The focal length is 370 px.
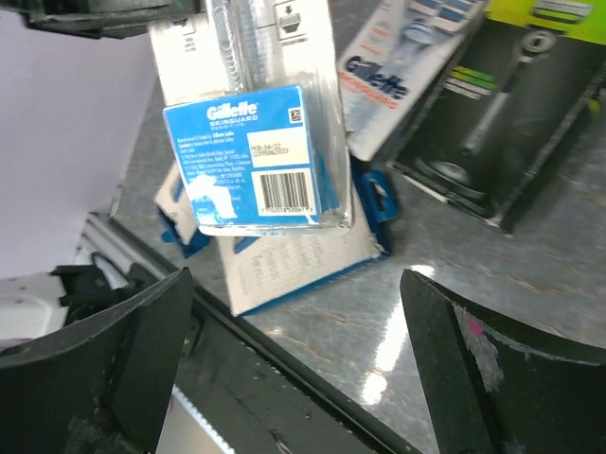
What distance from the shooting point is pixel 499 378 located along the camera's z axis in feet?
0.252

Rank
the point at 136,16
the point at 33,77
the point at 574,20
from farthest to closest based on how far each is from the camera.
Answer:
the point at 33,77
the point at 574,20
the point at 136,16

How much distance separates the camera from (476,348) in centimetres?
8.7

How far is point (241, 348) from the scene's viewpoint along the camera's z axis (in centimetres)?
44.8

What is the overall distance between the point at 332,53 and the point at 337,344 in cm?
28.4

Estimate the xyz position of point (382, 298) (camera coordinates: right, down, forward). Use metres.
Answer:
(0.077, 0.068, 0.354)

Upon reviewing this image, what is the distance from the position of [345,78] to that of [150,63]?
1.654 ft

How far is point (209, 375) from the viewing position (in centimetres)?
47.1

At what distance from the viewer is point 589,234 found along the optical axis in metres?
0.267

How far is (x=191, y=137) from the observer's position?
19.9 cm

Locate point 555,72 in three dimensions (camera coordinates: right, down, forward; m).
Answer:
(0.173, -0.106, 0.249)

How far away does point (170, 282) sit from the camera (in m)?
0.129

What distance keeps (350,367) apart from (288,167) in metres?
0.249

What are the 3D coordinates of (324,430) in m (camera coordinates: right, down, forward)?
(0.023, 0.204, 0.369)

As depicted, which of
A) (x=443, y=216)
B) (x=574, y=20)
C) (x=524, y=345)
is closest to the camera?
(x=524, y=345)

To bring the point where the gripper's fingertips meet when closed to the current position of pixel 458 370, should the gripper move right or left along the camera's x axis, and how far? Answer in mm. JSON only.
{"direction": "right", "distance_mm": 43}

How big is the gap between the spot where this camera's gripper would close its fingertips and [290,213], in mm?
56

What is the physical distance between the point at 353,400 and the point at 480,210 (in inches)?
8.62

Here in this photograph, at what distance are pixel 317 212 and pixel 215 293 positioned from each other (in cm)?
33.8

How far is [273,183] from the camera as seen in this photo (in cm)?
19.3

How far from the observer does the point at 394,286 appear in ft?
1.143

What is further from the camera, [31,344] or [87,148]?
[87,148]

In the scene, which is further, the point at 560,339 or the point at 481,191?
the point at 481,191

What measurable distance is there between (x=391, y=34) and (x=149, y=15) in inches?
10.11

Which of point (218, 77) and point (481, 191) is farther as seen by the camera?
point (481, 191)

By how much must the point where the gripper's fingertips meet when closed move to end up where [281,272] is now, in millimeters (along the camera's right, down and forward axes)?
(-18, 26, 236)

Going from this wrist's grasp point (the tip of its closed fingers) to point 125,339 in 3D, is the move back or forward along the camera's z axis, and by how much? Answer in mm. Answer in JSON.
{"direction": "back", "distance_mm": 56}
